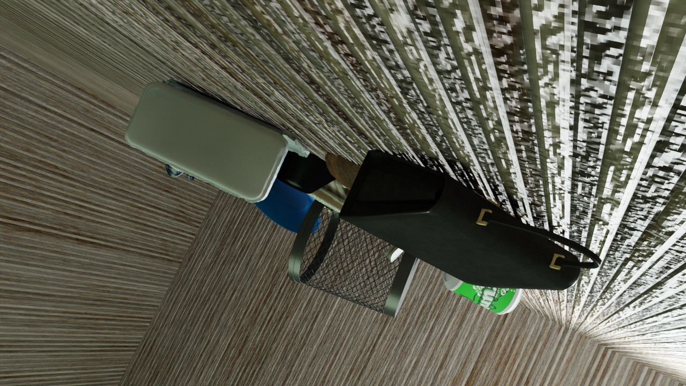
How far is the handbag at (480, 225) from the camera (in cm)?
42.1
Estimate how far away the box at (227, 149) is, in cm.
64.4
